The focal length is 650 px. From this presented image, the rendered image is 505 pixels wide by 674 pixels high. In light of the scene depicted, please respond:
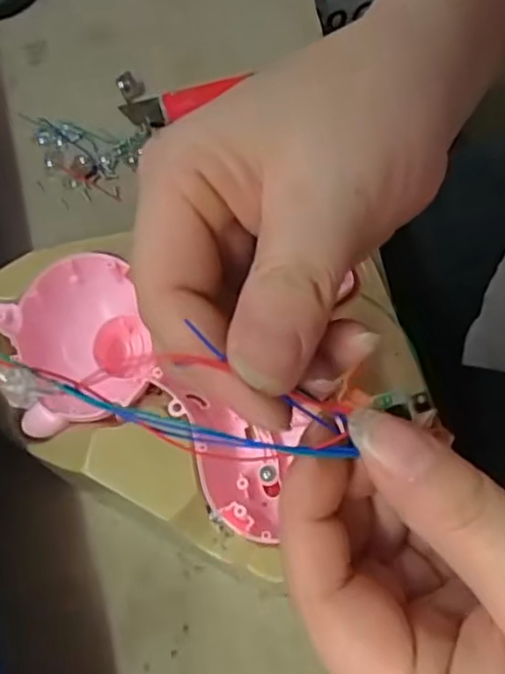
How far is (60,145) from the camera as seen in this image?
372mm

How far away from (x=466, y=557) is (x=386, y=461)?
0.025 m

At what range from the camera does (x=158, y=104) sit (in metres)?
0.380

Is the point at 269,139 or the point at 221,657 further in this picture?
the point at 221,657

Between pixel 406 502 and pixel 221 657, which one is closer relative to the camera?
pixel 406 502

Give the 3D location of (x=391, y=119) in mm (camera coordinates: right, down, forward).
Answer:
(32, -50, 149)

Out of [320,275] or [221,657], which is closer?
[320,275]

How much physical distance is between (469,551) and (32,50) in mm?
394

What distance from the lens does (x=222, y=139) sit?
0.148m

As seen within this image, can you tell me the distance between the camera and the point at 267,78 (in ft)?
0.510

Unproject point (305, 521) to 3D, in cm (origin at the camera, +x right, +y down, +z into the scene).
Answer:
(1.2, 3.9, 13.7)

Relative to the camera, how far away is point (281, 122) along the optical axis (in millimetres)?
149

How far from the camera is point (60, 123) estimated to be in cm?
37.9

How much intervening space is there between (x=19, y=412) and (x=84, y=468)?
1.88 inches

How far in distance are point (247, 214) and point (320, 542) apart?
77 millimetres

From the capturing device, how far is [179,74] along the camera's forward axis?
1.363 feet

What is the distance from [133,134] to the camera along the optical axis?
0.375 m

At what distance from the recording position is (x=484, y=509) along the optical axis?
0.424ft

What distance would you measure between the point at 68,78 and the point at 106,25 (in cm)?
4.7

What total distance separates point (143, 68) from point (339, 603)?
36.4 centimetres

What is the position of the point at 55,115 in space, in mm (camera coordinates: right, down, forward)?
(-115, -129, 388)
